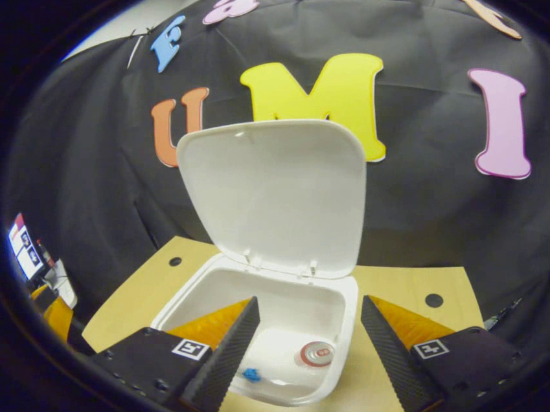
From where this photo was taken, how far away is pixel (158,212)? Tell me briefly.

Measured from the camera, pixel (158,212) is 84.5 centimeters away.

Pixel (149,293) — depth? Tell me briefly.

From where the picture was taken, pixel (149,293) is about 52.6 centimeters away.

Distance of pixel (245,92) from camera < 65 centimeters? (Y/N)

Y.

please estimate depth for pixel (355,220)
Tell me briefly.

Pixel (355,220) appears at a camera distance of 16.5 centimeters.

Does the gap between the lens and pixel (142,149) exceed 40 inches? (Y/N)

N.

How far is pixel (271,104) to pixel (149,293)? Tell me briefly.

Pixel (271,104) and pixel (149,293) are 72.5 centimeters apart.

